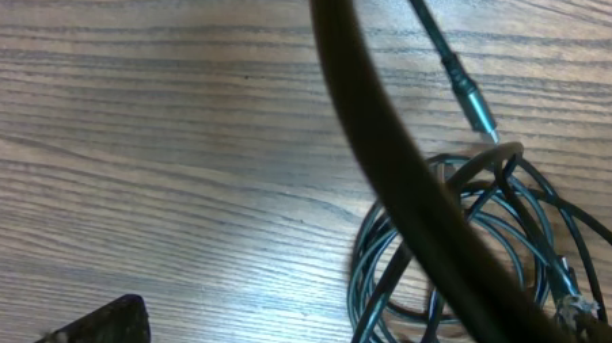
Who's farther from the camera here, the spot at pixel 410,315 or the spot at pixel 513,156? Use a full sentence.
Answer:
Comparing the spot at pixel 513,156 and the spot at pixel 410,315, the more distant object is the spot at pixel 410,315.
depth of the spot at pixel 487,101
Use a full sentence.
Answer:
The range from the camera to the spot at pixel 487,101 is 22.9 centimeters.
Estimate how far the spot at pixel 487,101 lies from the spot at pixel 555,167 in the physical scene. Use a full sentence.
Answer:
The distance separating the spot at pixel 555,167 and the spot at pixel 487,101 is roughly 6.0 centimeters.
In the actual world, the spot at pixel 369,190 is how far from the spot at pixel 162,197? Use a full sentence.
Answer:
The distance from the spot at pixel 369,190 to the spot at pixel 162,197 is 11.4 centimeters.
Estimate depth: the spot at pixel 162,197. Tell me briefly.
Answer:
The depth of the spot at pixel 162,197 is 25.1 centimeters.
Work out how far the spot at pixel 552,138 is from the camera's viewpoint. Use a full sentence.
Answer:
The estimated depth of the spot at pixel 552,138 from the camera is 23.5 centimeters.
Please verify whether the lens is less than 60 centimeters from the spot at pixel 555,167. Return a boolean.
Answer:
true
